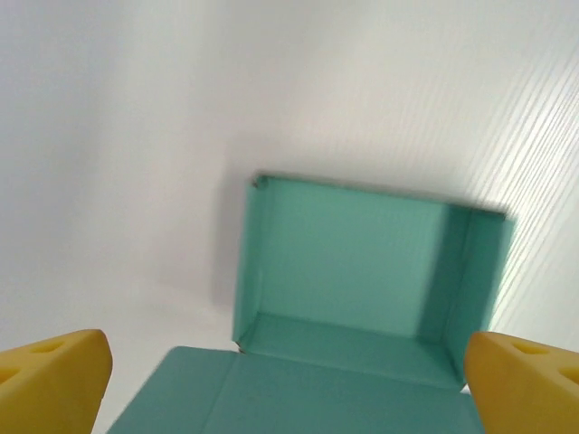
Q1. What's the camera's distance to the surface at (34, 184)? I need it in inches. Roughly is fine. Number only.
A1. 11

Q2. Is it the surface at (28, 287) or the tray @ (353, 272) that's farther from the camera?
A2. surface at (28, 287)

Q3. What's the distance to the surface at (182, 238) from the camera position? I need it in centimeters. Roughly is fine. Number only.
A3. 27

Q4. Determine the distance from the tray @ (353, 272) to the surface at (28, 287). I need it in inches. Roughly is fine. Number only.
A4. 10

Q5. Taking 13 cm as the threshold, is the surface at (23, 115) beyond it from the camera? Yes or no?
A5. Yes.

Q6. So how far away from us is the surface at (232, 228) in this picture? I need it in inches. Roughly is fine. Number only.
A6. 10

